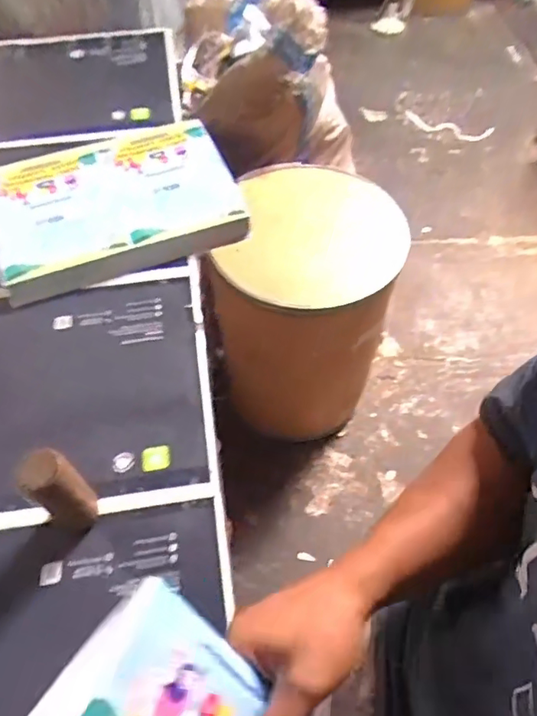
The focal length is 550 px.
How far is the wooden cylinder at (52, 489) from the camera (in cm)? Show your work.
Edges: (23, 458), (94, 522)
Physical span ~ 8.4 cm
Apparent span = sqrt((94 - 23)**2 + (522 - 458)**2) = 96 px
Depth = focal length * physical span / apparent span = 550 * 8.4 / 96 = 48.1 cm
